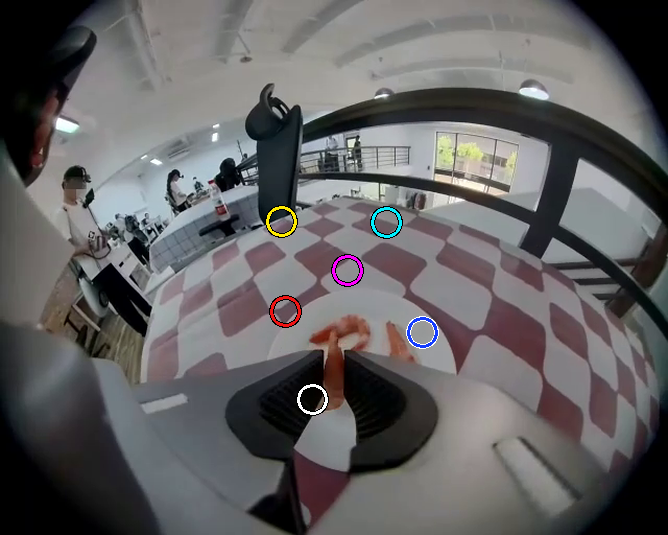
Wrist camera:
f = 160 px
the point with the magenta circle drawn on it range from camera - 21.5 centimetres
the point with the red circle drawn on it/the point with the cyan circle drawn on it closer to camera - The point with the red circle drawn on it
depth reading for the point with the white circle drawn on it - 8.1 centimetres
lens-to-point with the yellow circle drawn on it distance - 39.2 centimetres
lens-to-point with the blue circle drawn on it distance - 12.3 centimetres
